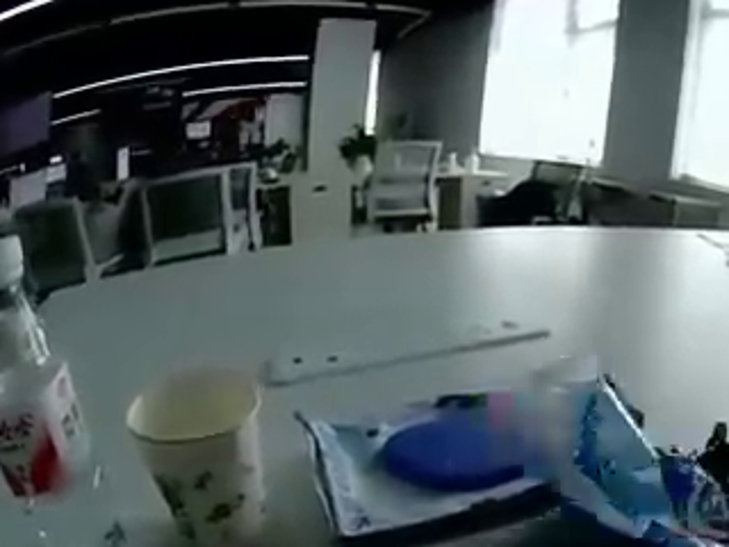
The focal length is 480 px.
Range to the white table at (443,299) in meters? The depth of the white table at (443,299) is 0.60 m.
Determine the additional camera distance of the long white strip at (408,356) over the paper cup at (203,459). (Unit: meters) The camera's distance to the long white strip at (408,356) is greater than its distance to the paper cup at (203,459) by 0.25 m.
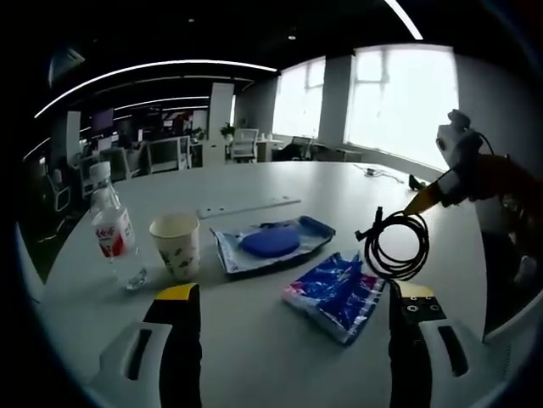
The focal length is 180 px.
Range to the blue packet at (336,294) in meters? The depth of the blue packet at (336,294) is 0.20 m.
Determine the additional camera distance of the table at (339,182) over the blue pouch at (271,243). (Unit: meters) The camera's distance to the table at (339,182) is greater than its distance to the blue pouch at (271,243) by 0.49 m.
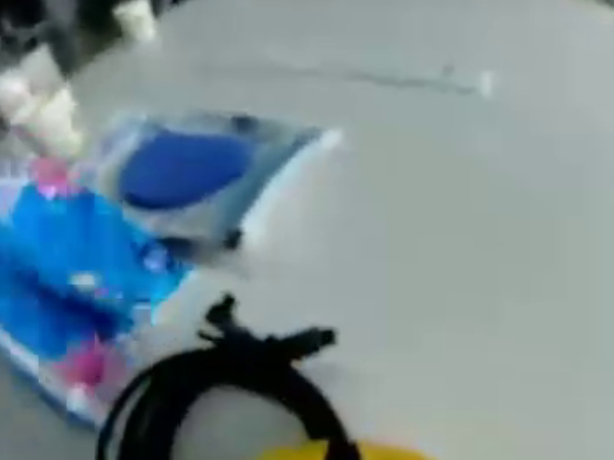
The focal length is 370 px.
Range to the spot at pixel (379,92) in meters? The depth of the spot at pixel (379,92) is 0.29 m.
